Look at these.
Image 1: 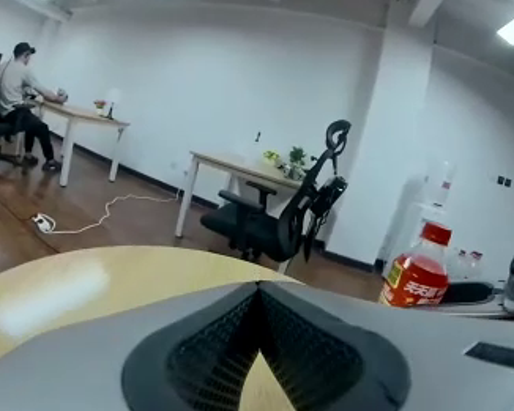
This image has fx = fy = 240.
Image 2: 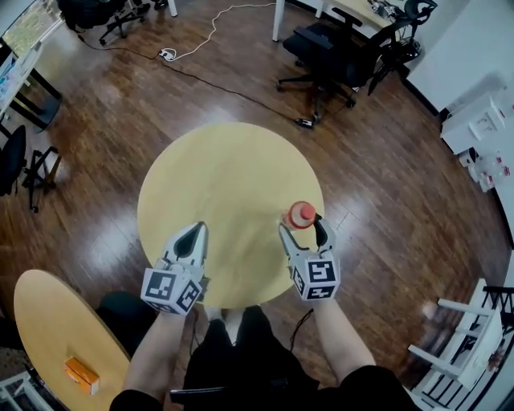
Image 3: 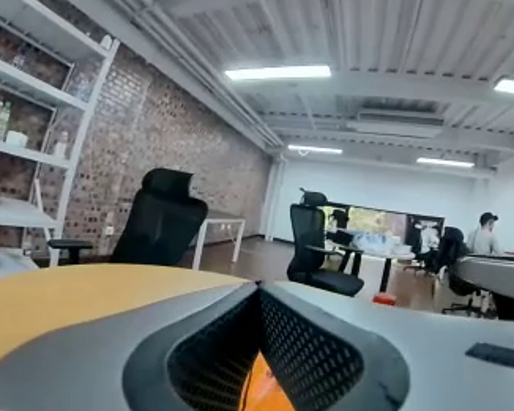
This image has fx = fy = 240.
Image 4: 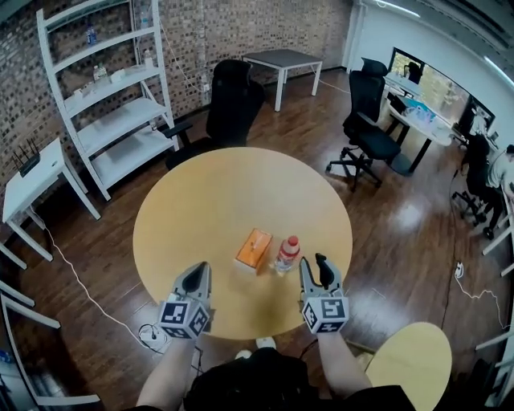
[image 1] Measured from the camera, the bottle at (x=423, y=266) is 0.23m away.
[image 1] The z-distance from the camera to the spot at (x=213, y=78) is 2.46m.
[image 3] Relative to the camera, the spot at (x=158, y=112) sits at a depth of 2.66m.
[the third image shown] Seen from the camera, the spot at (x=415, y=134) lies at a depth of 3.34m.
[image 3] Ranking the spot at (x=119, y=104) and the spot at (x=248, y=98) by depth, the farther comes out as the spot at (x=248, y=98).
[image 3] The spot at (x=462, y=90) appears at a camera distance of 2.09m.
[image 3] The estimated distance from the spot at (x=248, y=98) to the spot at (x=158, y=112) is 1.98m.
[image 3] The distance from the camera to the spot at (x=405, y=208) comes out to 4.72m.
